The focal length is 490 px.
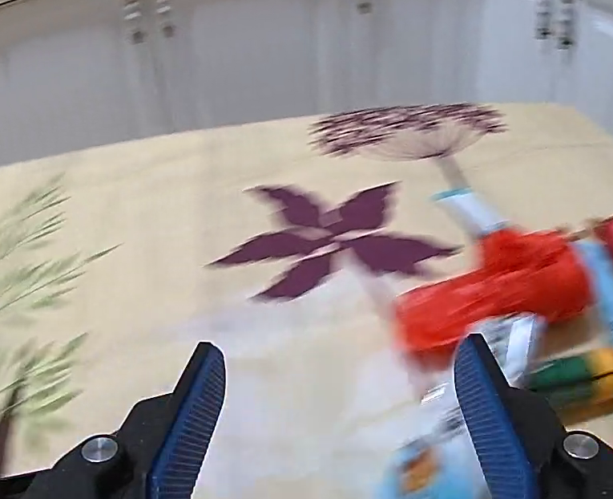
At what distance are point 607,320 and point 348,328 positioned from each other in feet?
0.43

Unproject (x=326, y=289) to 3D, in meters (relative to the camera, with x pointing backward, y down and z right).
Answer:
(-0.260, 0.021, 0.011)

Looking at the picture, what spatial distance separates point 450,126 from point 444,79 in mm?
879

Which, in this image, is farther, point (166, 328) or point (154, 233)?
point (154, 233)

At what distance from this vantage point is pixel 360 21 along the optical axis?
41.21 inches

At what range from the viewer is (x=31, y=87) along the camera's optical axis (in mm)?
968

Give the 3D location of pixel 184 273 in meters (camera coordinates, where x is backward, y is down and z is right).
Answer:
(-0.276, 0.014, -0.070)

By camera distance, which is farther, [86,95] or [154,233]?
[86,95]

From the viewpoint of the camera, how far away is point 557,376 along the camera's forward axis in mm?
177

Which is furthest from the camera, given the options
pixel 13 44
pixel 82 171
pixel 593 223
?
pixel 13 44

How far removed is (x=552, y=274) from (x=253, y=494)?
0.16 metres

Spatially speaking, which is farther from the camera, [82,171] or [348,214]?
[82,171]

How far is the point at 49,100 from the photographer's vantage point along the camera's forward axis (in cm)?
99.9

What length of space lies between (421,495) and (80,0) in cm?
109.6

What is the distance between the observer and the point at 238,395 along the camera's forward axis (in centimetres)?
21.0

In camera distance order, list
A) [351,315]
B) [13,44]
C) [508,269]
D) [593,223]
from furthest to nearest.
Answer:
[13,44] → [593,223] → [351,315] → [508,269]

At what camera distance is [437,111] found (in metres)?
0.42

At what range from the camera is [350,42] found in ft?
3.53

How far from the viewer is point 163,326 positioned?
24.5cm

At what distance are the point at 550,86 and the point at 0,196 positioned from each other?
979 mm

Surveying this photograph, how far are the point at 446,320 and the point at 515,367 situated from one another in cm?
4.6

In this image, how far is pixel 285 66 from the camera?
108.4 cm

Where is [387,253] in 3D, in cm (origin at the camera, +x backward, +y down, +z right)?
(-27.9, 0.2, 4.6)
